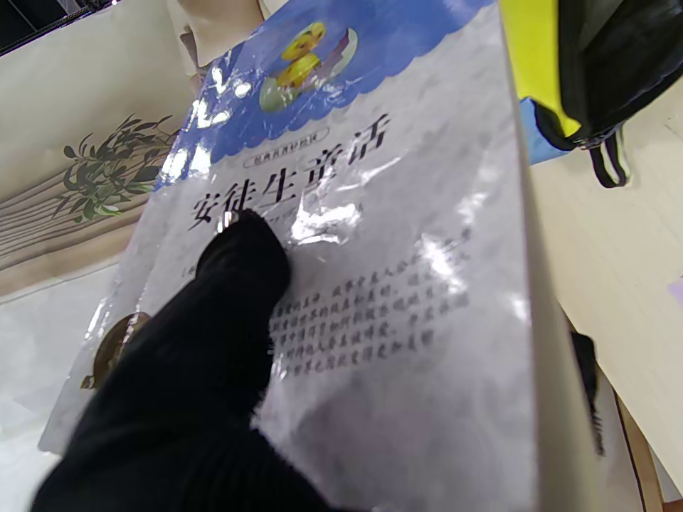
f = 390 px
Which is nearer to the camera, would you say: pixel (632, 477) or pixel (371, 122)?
pixel (371, 122)
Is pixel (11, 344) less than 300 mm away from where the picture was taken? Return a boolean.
False
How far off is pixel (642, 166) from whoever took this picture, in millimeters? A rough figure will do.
316
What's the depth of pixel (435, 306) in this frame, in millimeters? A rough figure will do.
83
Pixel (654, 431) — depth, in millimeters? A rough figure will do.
438
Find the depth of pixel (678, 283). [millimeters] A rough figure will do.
326
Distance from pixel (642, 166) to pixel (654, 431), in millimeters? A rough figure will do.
311
